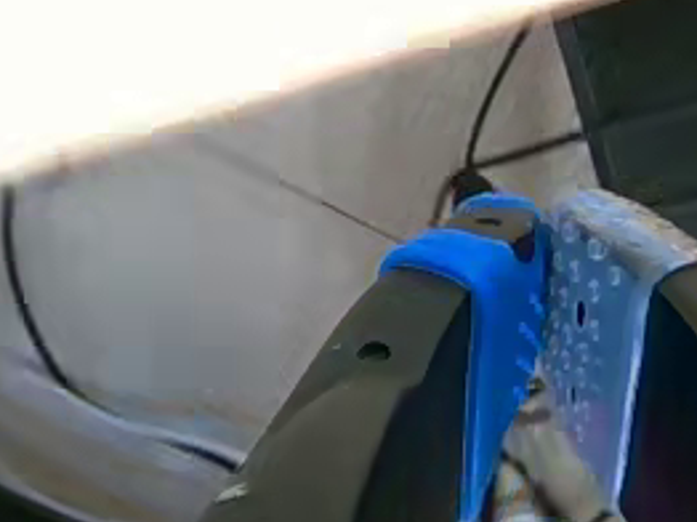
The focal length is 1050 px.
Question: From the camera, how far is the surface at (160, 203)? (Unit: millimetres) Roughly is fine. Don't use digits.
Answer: Eight hundred eighty-nine millimetres.

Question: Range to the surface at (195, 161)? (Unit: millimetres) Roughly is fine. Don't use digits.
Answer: Eight hundred eighty-three millimetres.

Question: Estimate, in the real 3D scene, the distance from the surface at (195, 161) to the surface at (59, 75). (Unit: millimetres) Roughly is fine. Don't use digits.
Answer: Seven hundred fifty-six millimetres.

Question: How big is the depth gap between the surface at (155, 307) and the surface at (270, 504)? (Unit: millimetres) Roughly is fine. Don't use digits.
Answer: Eight hundred twenty-seven millimetres.

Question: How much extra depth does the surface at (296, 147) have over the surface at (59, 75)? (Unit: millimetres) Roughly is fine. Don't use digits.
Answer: Seven hundred forty-two millimetres.

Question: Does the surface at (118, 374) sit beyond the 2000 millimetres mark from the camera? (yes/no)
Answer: No.

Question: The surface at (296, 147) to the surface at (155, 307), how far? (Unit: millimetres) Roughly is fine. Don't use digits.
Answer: One hundred seventy-eight millimetres.

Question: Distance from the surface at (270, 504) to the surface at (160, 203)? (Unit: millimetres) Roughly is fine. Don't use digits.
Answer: Eight hundred thirty-two millimetres.

